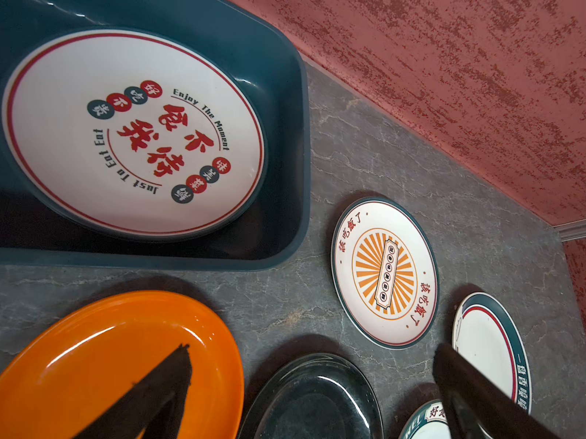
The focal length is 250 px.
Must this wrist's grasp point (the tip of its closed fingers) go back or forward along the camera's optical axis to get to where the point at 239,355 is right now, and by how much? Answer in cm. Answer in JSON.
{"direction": "forward", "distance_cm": 12.0}

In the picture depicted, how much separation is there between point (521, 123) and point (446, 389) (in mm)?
540

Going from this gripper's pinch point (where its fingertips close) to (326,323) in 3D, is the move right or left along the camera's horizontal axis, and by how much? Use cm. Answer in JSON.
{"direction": "right", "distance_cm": 3.1}

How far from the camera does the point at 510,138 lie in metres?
0.45

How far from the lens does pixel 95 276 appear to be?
20.7 centimetres

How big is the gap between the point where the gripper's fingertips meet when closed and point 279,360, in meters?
0.17

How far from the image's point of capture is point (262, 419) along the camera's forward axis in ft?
0.70

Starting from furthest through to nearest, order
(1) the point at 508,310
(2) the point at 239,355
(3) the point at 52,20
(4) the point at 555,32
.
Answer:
1. (1) the point at 508,310
2. (4) the point at 555,32
3. (3) the point at 52,20
4. (2) the point at 239,355

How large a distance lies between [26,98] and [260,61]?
0.20 metres

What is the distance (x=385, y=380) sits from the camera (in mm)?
280

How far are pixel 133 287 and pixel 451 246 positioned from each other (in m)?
0.44

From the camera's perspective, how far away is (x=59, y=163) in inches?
7.87

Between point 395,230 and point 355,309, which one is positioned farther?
point 395,230

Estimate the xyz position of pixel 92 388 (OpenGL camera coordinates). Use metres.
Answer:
(-0.134, -0.106, -0.179)

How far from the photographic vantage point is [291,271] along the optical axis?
273 mm

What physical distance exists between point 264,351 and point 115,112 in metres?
0.25

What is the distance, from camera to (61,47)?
0.22 m

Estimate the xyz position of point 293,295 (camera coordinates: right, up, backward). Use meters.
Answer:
(0.002, -0.076, -0.266)

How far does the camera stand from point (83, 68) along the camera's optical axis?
228 mm

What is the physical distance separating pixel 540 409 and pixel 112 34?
744 mm

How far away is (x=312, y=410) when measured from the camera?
23.5 centimetres

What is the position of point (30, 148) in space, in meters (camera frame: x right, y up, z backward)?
(-0.184, 0.047, -0.190)

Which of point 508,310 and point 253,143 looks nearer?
point 253,143

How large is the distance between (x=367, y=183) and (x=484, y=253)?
0.28 meters

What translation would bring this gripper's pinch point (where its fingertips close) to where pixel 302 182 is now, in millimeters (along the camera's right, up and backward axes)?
(3, 82, -130)

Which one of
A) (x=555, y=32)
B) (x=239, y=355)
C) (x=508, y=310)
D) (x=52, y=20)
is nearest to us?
(x=239, y=355)

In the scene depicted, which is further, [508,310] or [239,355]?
[508,310]
